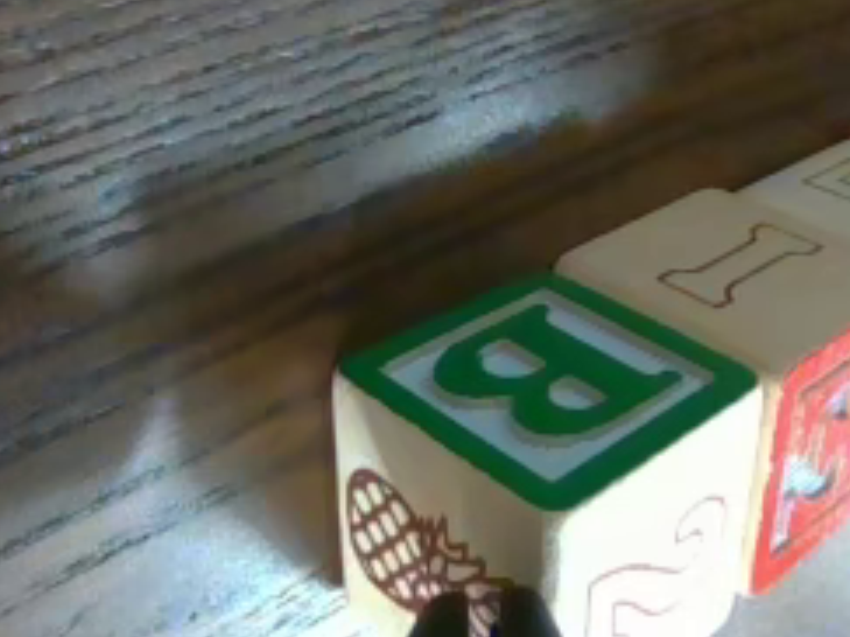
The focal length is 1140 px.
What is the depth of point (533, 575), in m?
0.094
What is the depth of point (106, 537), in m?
0.098
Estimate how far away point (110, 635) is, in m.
0.102
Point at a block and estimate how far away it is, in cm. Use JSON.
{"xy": [547, 425], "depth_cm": 10.1}
